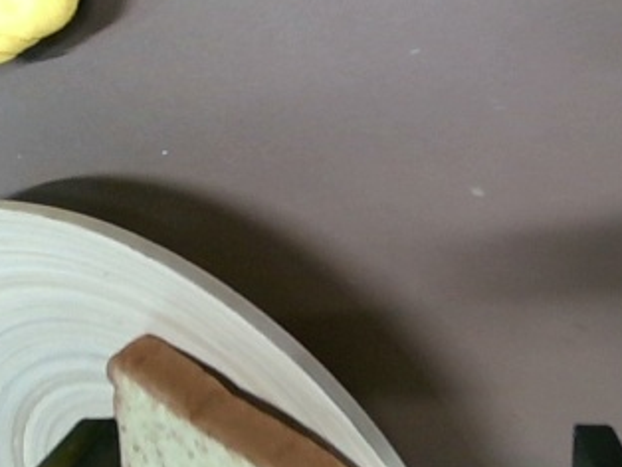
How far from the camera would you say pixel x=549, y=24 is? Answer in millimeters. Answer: approximately 203 millimeters
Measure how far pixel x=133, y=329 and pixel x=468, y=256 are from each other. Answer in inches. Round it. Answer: approximately 5 inches
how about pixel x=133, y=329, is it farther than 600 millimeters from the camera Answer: no
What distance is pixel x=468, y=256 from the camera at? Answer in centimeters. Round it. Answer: approximately 24 centimeters
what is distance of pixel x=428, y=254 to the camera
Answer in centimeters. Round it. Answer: approximately 25 centimeters
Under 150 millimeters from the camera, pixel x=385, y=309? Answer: no
